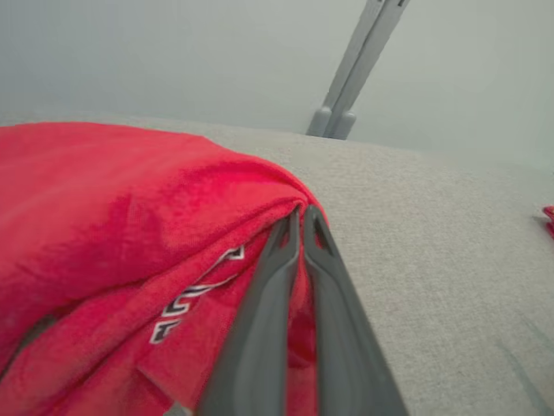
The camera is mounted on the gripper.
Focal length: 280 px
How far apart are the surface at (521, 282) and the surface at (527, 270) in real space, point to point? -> 0.9 inches.
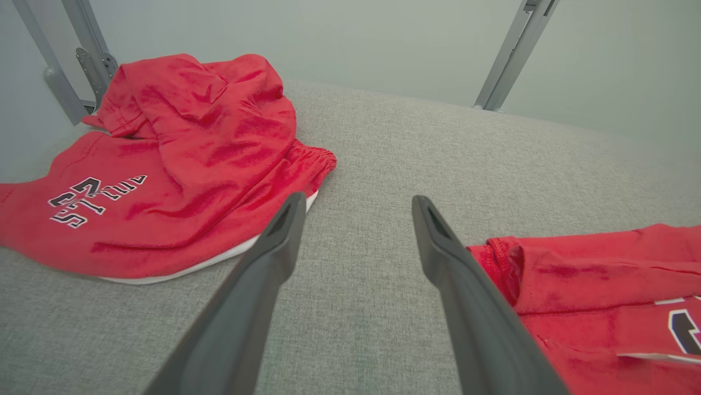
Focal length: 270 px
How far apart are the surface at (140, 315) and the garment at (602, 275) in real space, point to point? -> 11.0 inches.
